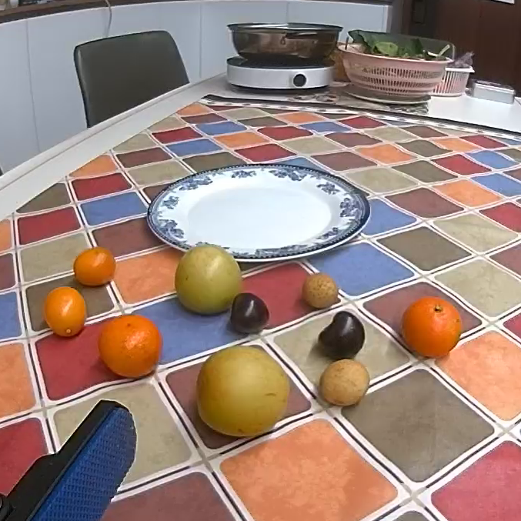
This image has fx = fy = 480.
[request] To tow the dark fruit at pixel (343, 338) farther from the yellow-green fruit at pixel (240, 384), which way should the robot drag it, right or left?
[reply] right
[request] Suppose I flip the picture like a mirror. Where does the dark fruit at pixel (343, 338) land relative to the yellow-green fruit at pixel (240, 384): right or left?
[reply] left
